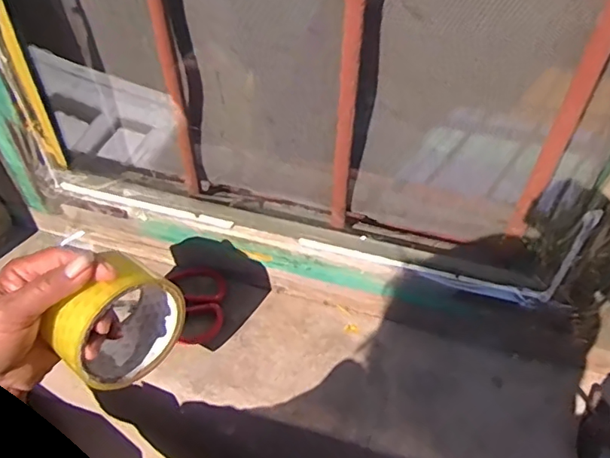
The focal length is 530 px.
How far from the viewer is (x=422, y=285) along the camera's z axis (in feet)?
1.56

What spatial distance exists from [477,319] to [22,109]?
443 millimetres

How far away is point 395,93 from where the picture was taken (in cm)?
42.8

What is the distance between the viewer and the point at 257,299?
1.759ft

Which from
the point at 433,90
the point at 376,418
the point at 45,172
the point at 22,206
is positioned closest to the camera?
the point at 433,90

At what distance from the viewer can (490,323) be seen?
0.48 m

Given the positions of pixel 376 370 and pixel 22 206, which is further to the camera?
pixel 22 206

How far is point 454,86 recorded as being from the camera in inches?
16.02

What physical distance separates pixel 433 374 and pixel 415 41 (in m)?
0.30

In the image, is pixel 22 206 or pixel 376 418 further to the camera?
pixel 22 206

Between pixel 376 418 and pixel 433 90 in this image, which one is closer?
pixel 433 90

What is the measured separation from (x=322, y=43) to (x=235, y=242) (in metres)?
0.20

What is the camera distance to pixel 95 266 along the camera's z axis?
1.188ft

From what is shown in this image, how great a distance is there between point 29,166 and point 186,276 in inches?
7.22

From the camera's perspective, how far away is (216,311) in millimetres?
519

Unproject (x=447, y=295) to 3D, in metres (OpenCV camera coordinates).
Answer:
(0.127, 0.059, 0.474)

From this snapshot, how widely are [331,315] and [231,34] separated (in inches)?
10.84

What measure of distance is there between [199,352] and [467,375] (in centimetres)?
25.1

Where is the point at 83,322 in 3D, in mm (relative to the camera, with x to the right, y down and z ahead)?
(-147, 62, 354)

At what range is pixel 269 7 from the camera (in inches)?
15.30

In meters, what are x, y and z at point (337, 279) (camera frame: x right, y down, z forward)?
(0.031, 0.048, 0.500)

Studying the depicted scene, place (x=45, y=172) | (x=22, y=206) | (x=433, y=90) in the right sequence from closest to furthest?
(x=433, y=90), (x=45, y=172), (x=22, y=206)

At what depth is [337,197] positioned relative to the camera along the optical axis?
1.623 feet
